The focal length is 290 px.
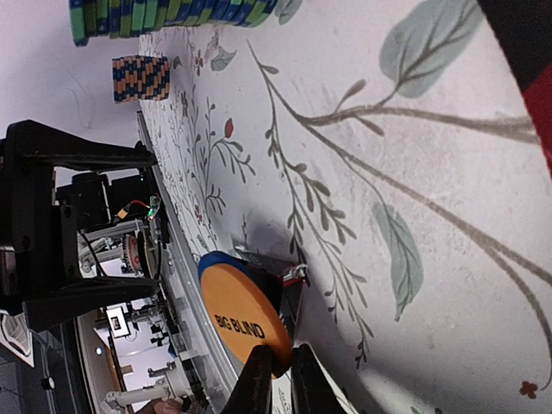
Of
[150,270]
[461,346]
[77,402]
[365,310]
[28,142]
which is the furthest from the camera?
[77,402]

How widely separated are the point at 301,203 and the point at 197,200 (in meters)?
0.126

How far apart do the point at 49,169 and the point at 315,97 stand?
0.572 ft

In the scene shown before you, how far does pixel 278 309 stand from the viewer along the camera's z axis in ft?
0.319

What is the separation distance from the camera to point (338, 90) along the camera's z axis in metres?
0.062

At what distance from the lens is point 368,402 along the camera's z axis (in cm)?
7.3

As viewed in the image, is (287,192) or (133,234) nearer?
(287,192)

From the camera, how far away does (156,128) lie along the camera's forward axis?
0.322 meters

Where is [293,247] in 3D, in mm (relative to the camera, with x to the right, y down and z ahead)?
(5, 14, 95)

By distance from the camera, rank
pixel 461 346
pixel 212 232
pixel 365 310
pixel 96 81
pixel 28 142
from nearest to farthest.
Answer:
pixel 461 346 < pixel 365 310 < pixel 28 142 < pixel 212 232 < pixel 96 81

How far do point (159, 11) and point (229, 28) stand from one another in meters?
0.044

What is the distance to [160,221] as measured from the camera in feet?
1.230

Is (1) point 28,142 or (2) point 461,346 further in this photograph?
(1) point 28,142

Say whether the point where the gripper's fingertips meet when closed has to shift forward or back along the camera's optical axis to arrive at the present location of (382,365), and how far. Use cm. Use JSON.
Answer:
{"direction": "back", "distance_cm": 2.7}

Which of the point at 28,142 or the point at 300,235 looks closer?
the point at 300,235

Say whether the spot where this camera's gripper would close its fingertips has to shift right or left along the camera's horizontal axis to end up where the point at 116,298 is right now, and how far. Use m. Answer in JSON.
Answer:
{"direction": "left", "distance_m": 0.086}

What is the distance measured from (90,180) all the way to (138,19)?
37.8cm

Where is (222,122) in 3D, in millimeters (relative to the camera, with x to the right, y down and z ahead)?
(-25, -37, 128)

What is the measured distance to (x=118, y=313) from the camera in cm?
318.3

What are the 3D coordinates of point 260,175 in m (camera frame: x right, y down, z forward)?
(-0.006, -0.011, 0.106)

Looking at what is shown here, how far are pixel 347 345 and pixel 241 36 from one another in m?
0.111

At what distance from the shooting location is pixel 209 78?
5.28 inches

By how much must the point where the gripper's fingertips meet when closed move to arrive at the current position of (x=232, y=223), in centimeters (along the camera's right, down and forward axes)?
(-2.3, -4.3, 4.9)

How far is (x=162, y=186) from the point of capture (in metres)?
0.359

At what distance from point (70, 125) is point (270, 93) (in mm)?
605

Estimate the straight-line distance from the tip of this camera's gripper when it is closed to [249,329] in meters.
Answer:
0.015

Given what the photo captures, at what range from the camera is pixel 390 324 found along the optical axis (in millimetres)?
62
